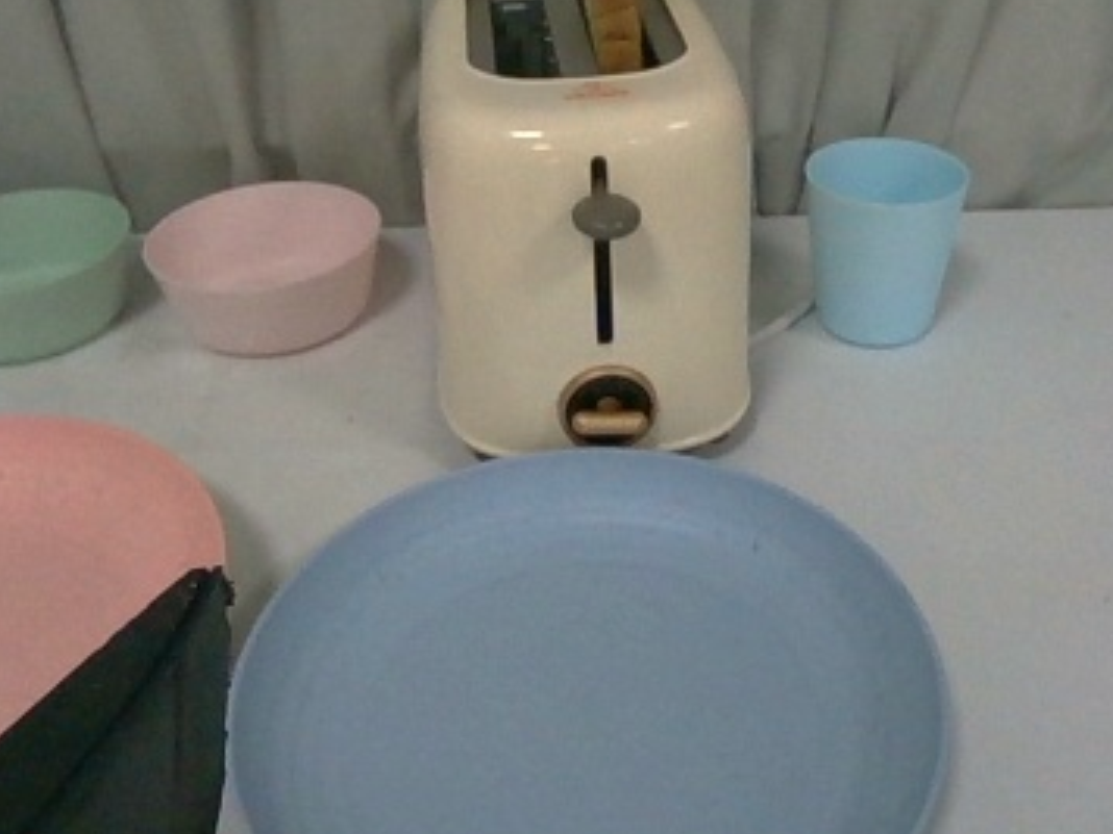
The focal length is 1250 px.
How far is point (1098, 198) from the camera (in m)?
0.72
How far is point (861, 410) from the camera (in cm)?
56.2
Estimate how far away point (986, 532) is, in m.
0.49
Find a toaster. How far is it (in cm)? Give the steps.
Pixel: (589, 195)
Endpoints: (426, 213), (747, 201)
Size in pixels = √((747 − 426)² + (213 − 201)²) = 321 px
Real size ≈ 12.5 cm
Depth = focal length × real size ÷ size in pixels = 1250 × 12.5 ÷ 321 = 48.7 cm
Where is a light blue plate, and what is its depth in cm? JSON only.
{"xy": [589, 726], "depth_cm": 40.5}
